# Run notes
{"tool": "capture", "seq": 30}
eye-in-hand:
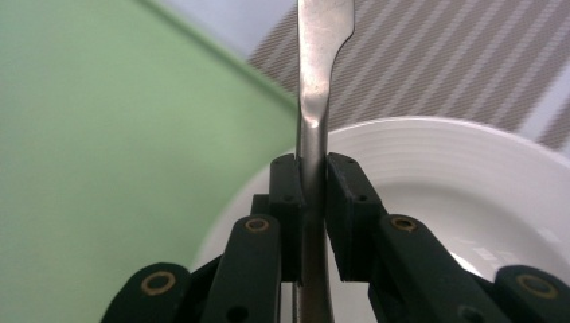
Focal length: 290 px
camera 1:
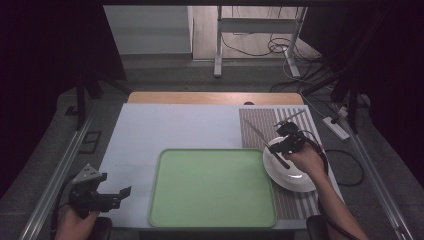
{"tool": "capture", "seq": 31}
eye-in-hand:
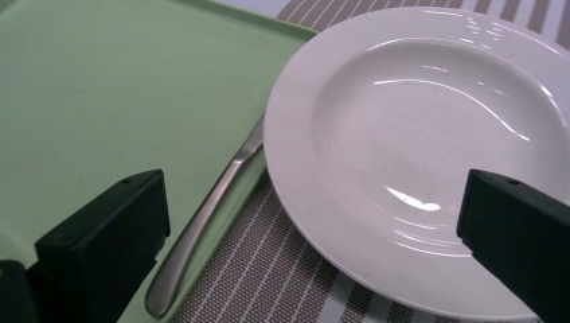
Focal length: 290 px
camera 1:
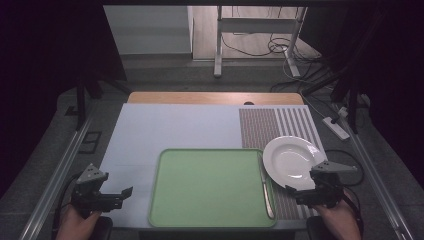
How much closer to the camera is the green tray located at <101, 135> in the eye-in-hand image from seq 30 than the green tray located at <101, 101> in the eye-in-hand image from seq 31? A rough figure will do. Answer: 63 millimeters
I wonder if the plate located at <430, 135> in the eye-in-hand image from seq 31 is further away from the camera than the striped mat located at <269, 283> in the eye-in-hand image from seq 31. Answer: Yes
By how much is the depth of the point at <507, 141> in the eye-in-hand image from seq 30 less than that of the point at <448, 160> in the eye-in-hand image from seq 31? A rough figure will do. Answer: 66 millimeters
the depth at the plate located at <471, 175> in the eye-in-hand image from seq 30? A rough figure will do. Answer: Approximately 132 millimeters
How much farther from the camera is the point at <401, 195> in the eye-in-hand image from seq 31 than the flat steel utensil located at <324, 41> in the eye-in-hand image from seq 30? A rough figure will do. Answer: 73 millimeters
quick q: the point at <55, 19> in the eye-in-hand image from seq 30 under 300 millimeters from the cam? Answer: Yes
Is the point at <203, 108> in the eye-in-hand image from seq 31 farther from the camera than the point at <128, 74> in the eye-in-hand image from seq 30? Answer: Yes
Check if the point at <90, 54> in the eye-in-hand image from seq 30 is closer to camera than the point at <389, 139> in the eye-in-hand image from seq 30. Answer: No
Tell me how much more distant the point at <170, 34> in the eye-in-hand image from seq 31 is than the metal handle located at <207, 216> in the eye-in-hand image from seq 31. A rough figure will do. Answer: Approximately 91 millimeters
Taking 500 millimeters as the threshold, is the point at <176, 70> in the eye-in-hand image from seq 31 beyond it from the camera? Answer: No
